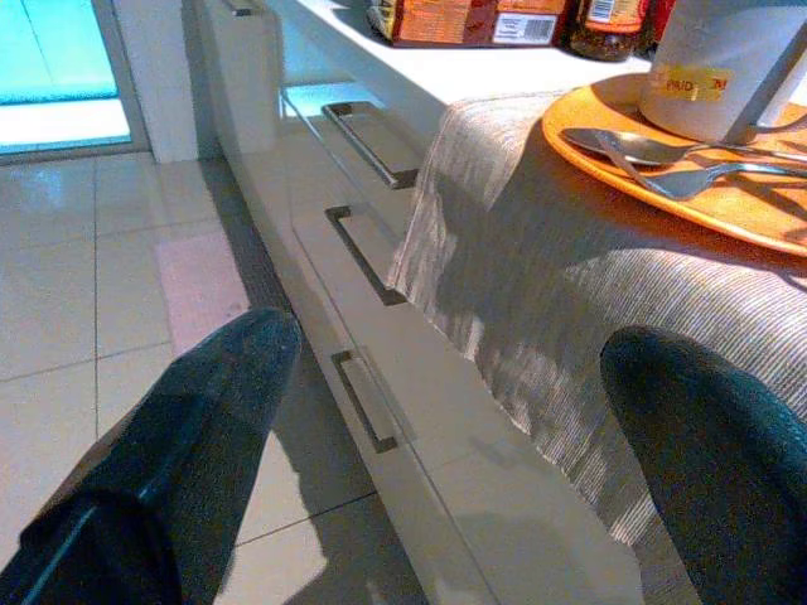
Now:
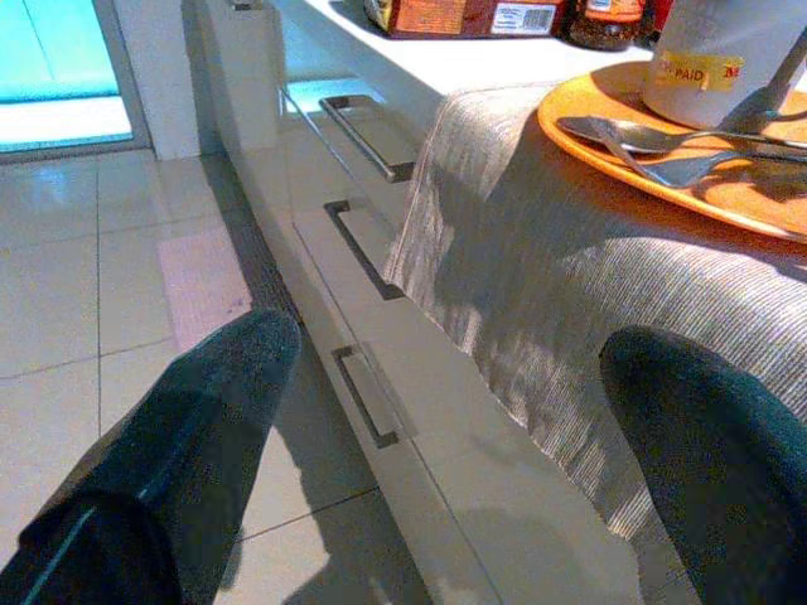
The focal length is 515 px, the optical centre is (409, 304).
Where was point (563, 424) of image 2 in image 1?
[565, 431]
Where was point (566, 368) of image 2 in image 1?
[569, 376]
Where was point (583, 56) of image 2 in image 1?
[584, 66]
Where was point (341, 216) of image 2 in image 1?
[342, 221]
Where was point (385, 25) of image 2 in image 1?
[388, 34]
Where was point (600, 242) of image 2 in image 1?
[604, 252]
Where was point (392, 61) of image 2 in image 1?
[395, 69]
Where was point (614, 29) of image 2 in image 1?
[614, 40]
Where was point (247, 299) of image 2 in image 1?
[246, 303]
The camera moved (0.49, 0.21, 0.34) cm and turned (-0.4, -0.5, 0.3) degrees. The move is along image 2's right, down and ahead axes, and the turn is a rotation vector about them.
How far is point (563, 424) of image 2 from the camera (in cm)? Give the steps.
Match in image 1: (565, 431)
Lens distortion: small
Without the rotation = (565, 431) rotated by (0.4, 0.5, -0.3) degrees = (570, 427)
Shift in x = 570 − 563 = 7 px, too small to triangulate
Depth ≈ 25.7 cm
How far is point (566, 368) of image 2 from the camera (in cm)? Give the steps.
Match in image 1: (569, 376)
Lens distortion: small
Without the rotation = (569, 376) rotated by (0.4, 0.5, -0.3) degrees = (574, 372)
Shift in x = 574 − 566 = 8 px, too small to triangulate
Depth ≈ 25.0 cm
